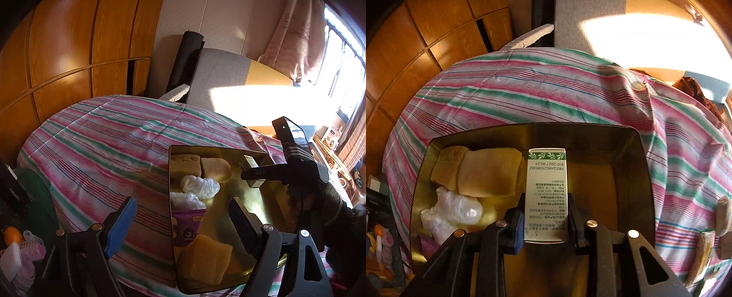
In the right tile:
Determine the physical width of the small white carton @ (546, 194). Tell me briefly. Close to 1.2in.
